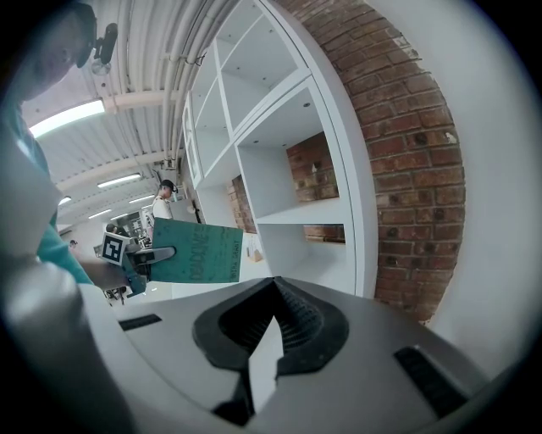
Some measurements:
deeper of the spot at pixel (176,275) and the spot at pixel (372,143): The spot at pixel (372,143)
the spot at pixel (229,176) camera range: 0.825 m
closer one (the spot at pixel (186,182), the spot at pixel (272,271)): The spot at pixel (272,271)
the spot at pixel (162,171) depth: 3.168 m
